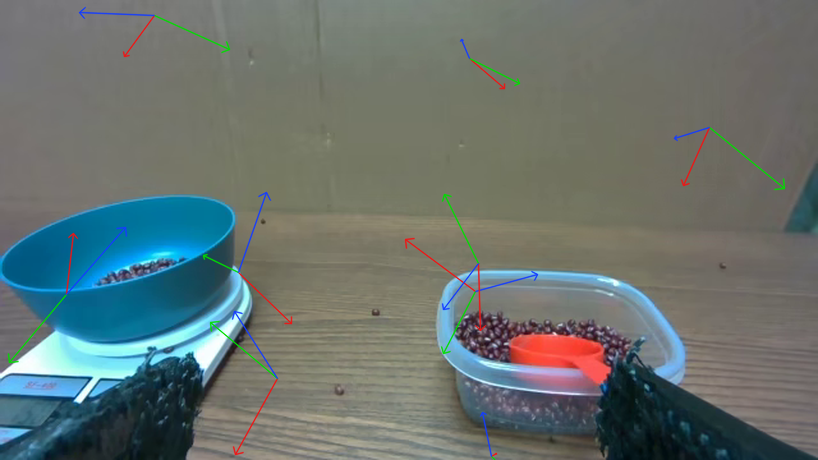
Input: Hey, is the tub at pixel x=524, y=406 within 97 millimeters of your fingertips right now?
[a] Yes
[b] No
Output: b
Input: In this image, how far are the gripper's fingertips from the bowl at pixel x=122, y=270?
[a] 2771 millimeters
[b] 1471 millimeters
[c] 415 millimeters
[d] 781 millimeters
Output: c
